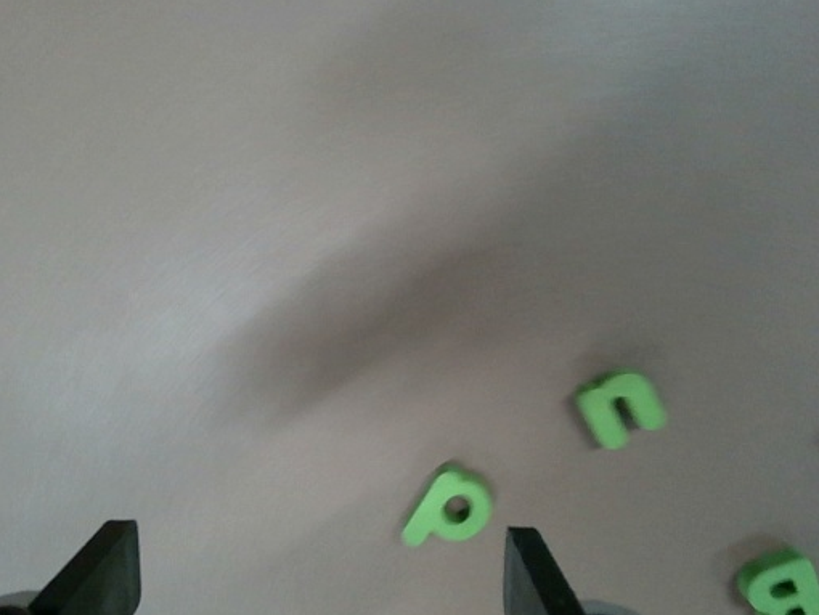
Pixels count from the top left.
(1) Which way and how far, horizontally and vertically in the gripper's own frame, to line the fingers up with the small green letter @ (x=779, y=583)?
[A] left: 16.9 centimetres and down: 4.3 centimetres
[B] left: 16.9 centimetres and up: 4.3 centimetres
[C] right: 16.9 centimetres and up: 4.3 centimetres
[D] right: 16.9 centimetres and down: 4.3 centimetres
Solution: D
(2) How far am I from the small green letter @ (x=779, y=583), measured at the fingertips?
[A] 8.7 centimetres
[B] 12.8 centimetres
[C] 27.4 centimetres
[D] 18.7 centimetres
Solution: D
